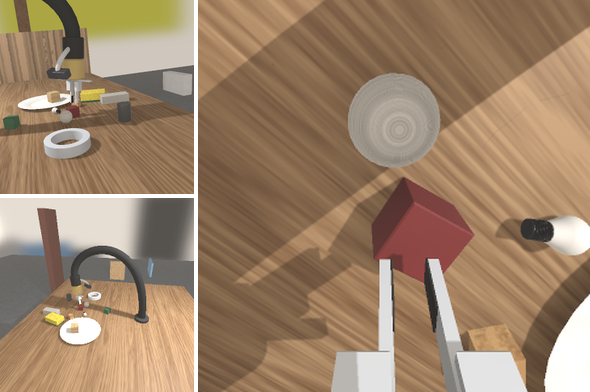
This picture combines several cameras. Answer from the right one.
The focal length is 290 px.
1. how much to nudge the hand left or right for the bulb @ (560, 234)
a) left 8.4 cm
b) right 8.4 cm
b)
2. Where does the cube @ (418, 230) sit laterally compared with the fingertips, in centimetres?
Right 0.5 cm
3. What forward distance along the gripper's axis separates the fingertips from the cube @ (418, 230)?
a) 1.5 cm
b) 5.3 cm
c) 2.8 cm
a)
